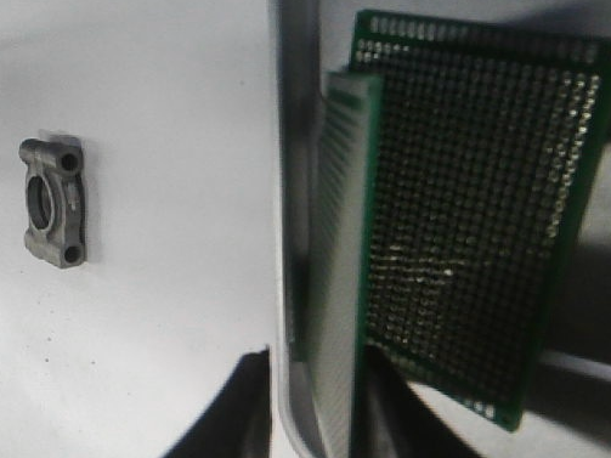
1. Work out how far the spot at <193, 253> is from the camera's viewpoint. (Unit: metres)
0.208 metres
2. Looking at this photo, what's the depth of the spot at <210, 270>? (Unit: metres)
0.203 metres
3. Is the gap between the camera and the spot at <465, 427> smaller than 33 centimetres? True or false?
true
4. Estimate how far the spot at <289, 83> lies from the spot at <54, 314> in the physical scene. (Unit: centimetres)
20.8 centimetres
